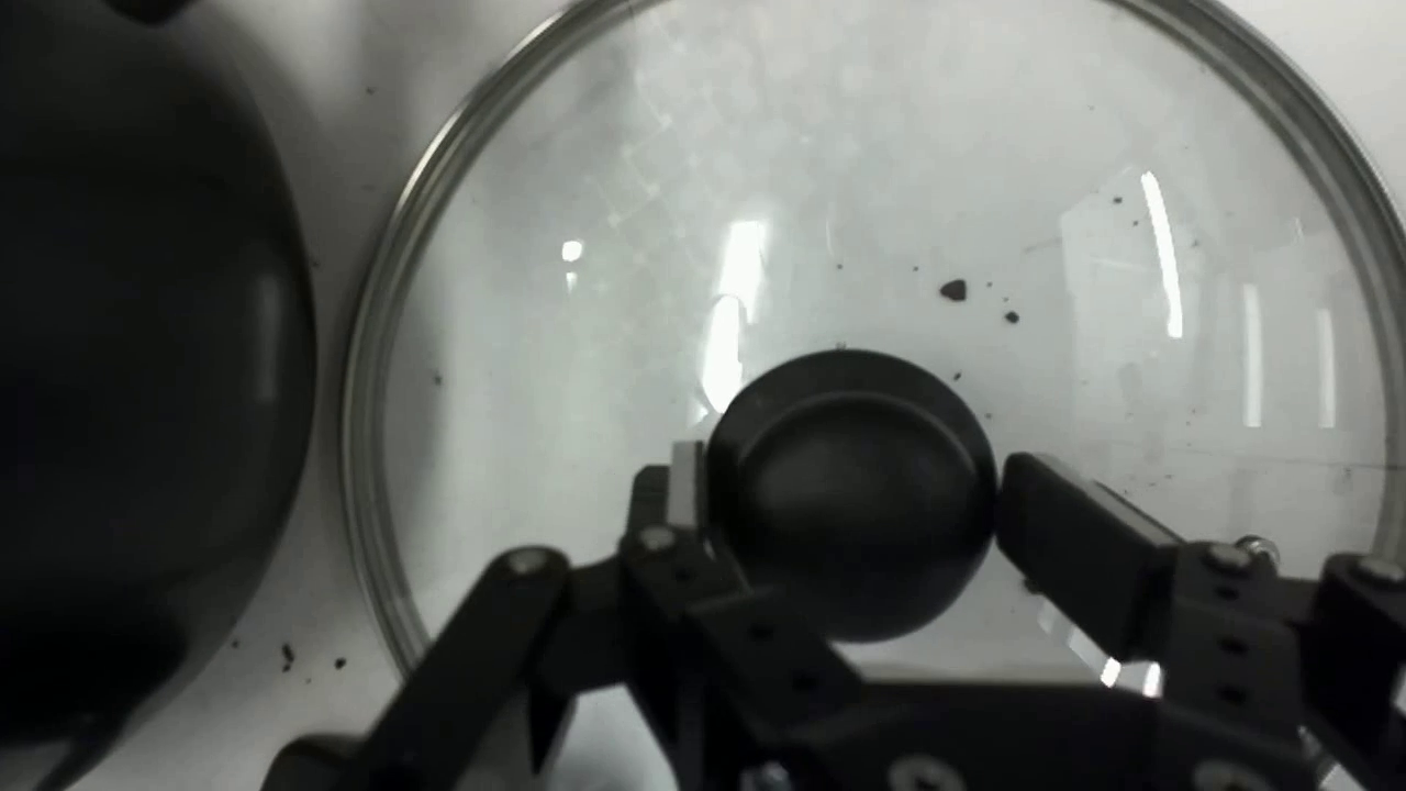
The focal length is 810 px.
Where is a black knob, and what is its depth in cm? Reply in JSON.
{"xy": [856, 507], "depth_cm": 14.9}
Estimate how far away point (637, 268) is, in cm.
20.0
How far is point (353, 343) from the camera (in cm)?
21.0
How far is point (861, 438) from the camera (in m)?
0.150
